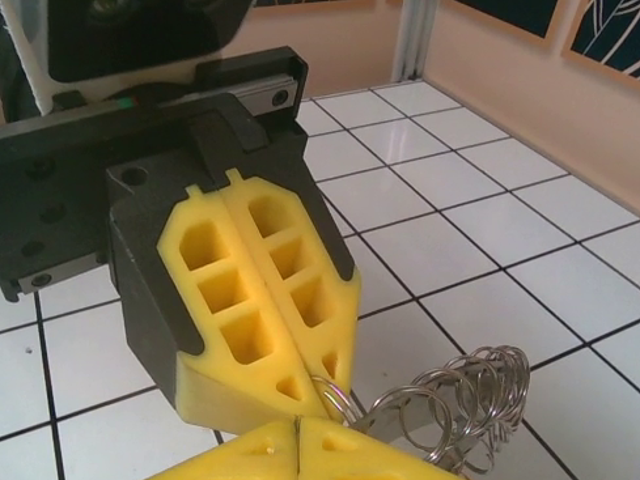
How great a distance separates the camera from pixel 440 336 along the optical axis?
0.424 m

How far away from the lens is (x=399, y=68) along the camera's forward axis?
2.966ft

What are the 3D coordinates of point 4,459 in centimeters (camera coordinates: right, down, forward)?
(-20.2, 14.1, 31.2)

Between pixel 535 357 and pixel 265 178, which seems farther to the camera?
pixel 535 357

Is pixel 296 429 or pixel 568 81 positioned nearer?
pixel 296 429

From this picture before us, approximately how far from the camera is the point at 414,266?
0.491m

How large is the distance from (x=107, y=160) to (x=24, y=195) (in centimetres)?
2.1

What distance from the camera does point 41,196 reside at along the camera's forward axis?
0.120 meters

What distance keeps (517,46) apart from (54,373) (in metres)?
0.685

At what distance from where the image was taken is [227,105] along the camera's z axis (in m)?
0.137

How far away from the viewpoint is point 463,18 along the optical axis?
2.608ft

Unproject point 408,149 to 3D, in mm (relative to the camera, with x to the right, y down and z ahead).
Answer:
(112, -114, 665)

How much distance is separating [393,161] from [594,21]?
0.904ft

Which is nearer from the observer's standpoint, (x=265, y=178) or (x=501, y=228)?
(x=265, y=178)

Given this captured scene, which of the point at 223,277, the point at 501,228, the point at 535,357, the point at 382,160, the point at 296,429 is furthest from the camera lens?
the point at 382,160

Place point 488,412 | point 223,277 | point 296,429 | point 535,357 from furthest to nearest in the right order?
1. point 535,357
2. point 488,412
3. point 223,277
4. point 296,429

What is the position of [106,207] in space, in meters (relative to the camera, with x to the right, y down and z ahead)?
(-0.058, -0.009, 0.136)

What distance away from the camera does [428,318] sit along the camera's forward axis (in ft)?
1.440

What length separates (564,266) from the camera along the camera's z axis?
1.659 ft

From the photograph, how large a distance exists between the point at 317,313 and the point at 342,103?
0.664 meters

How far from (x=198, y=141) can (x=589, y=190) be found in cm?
59.5

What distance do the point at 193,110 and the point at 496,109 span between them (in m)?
0.719

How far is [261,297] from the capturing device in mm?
118
